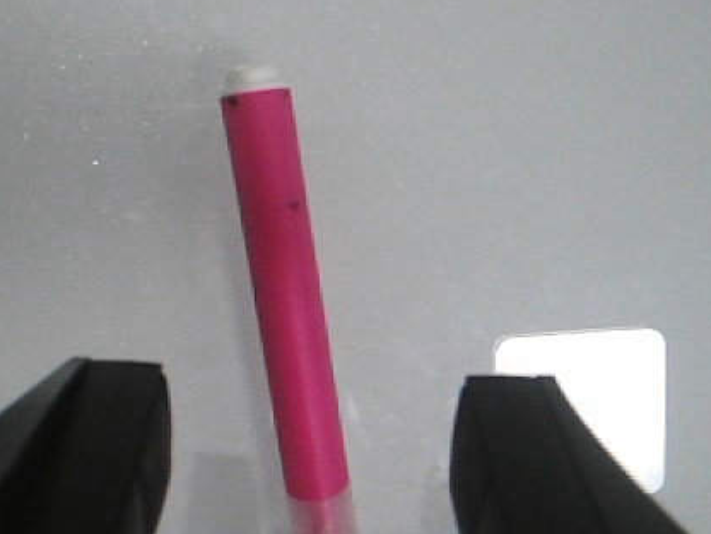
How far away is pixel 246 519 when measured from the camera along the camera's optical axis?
209 mm

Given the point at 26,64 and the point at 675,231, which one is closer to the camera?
the point at 26,64

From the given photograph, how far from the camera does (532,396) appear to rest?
0.110m

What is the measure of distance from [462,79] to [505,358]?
70 mm

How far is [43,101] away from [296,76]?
5.8 cm

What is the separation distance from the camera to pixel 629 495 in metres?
0.091

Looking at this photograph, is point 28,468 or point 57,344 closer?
point 28,468

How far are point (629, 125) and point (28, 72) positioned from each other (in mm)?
143

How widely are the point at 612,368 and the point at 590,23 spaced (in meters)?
0.086

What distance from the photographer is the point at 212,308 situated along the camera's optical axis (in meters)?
0.201

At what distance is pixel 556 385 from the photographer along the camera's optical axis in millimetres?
113

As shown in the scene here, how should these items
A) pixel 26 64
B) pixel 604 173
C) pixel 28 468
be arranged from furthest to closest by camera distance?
pixel 604 173 → pixel 26 64 → pixel 28 468

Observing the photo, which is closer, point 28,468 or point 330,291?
point 28,468

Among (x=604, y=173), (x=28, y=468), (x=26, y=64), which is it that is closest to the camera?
(x=28, y=468)

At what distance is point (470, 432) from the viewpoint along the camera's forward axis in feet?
0.342

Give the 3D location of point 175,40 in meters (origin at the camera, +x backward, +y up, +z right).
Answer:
(-0.191, 0.052, -0.042)

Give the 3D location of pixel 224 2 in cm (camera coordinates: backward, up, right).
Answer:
(-19.1, 6.1, -3.0)

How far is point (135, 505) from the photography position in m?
0.092

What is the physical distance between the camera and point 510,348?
8.34 inches

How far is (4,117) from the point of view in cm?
18.8

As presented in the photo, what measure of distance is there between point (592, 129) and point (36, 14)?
134 millimetres

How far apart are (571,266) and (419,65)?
2.46 inches

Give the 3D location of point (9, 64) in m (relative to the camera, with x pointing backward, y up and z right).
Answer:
(-0.187, 0.046, -0.078)
